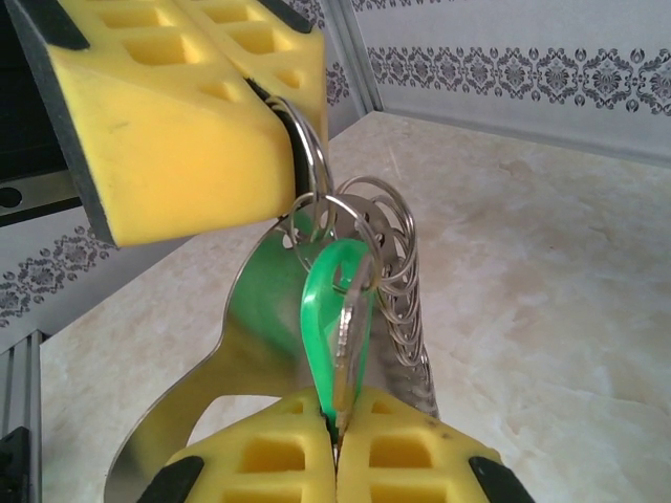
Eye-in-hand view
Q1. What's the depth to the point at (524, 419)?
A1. ~30.7cm

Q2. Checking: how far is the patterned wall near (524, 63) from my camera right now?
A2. ~53.2cm

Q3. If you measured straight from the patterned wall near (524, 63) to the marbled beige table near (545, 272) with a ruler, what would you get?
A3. ~30.4cm

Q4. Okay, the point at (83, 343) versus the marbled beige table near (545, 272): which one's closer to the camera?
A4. the marbled beige table near (545, 272)

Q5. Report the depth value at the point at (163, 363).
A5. ~49.9cm

